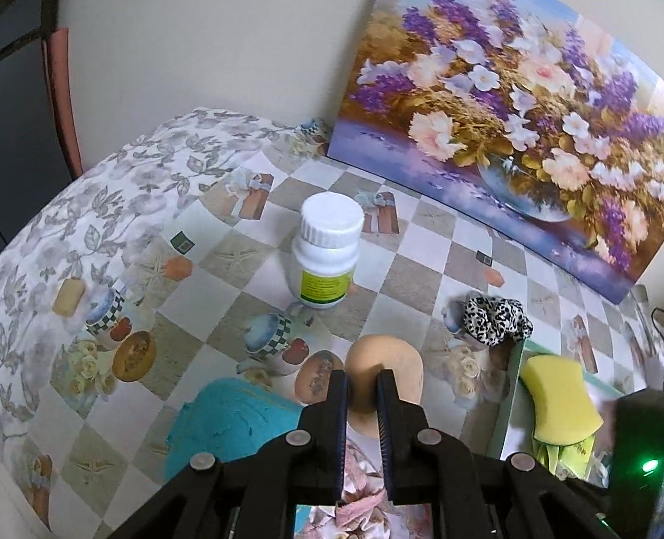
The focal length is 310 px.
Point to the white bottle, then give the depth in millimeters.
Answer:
[328, 252], 239 millimeters

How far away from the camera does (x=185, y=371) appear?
236 millimetres

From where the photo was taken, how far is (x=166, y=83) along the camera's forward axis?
60.3cm

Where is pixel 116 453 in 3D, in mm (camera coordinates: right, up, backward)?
(-186, -145, -173)

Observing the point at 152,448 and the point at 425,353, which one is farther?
the point at 425,353

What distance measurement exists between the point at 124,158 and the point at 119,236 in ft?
0.739

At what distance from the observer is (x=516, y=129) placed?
34.3cm

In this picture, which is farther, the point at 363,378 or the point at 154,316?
the point at 154,316

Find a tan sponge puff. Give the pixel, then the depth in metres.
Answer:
[404, 364], 0.125 metres

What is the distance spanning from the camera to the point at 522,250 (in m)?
0.409

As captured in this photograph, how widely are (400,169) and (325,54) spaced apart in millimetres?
259

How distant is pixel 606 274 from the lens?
0.366 m

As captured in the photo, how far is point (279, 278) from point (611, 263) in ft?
1.710

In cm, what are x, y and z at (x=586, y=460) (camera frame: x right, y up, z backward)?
(25.0, -18.3, -17.6)

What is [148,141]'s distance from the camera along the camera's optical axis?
0.481m

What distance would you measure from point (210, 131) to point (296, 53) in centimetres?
21.6

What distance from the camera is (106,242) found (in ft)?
1.032

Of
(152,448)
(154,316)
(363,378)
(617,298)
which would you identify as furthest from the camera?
(617,298)

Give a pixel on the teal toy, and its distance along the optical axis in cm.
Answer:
(229, 422), 13.8 cm

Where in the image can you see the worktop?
[409,277]

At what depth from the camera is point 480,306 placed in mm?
307
